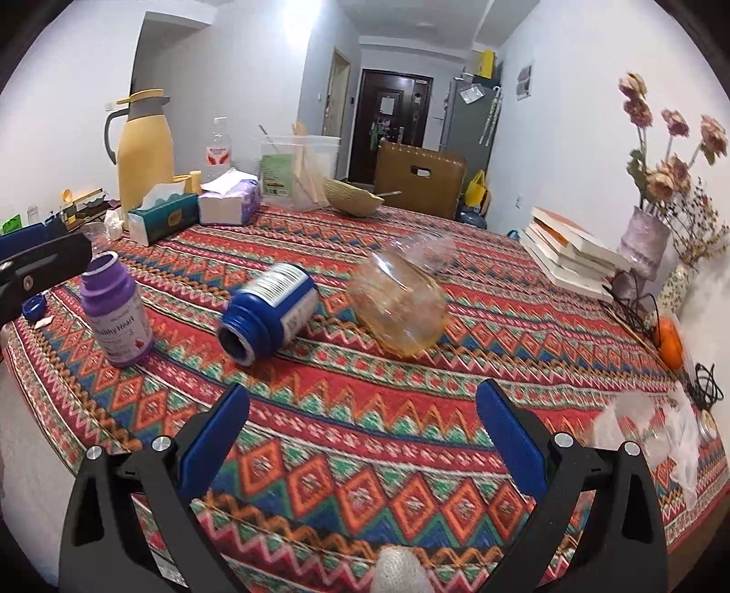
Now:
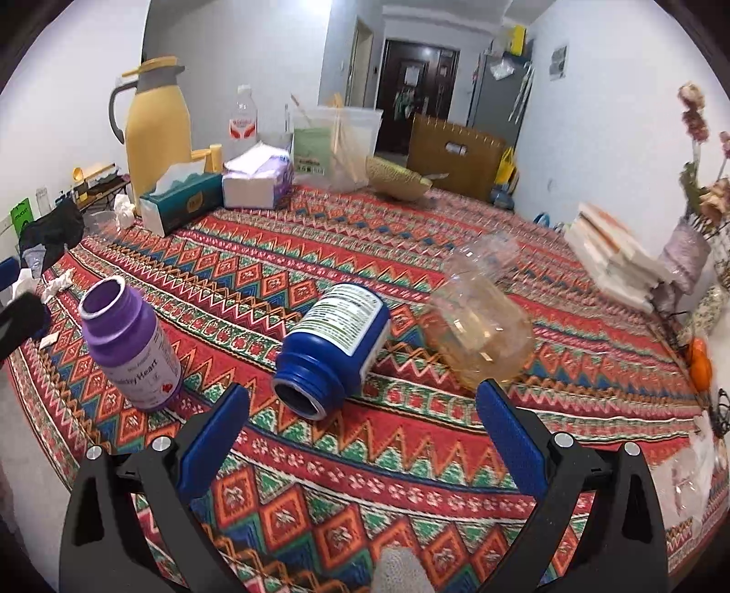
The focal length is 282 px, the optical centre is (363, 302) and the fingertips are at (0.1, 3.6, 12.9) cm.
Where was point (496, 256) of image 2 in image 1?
[436, 254]
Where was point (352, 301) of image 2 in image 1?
[281, 273]
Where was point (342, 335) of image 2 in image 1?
[269, 293]
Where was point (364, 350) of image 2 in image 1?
[287, 306]
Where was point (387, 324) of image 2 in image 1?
[310, 293]
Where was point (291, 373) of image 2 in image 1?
[228, 319]
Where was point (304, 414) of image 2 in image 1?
[240, 360]
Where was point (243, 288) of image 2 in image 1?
[209, 281]
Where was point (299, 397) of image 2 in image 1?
[233, 339]
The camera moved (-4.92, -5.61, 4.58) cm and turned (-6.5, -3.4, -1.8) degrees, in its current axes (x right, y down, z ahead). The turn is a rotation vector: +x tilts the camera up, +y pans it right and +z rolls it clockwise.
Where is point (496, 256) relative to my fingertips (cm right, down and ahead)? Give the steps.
Same point in image 1: (436, 254)
Lens distortion: too large to triangulate
Depth by eye ≈ 31.9 cm
Right of the camera ≈ 16.6 cm
Down from the camera ≈ -5.7 cm
Offset = (right, down, depth) - fingertips = (16.6, -5.7, 31.9) - (0.1, 3.6, 12.9) = (16.5, -9.3, 19.0) cm
Between the fingers? no
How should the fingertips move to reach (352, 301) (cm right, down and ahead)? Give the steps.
Same point in image 1: (281, 273)
Lens distortion: small
Without the rotation = (281, 273) rotated by (6.5, 3.4, 1.8) degrees = (299, 239)
Parallax in y = 239 - 301 = -62 px
Pixels from centre = 239 - 302 = -63 px
Depth = (focal length · move down - pixels from centre · move ahead) / parallax = (282 · (-5.61) - (-63) · 4.58) / (-62) = (-1582.02 - (-288.54)) / (-62) = -1293.48 / (-62) = 20.9 cm
Right of the camera = (x - centre x) · depth / focal length = (352 - 363) · 20.9 / 282 = -0.8 cm
Down from the camera = (y - centre y) · depth / focal length = (301 - 302) · 20.9 / 282 = -0.1 cm
Offset = (right, down, depth) - fingertips = (-0.8, -0.1, 20.9) - (0.1, 3.6, 12.9) = (-0.9, -3.7, 8.0) cm
Between the fingers? no
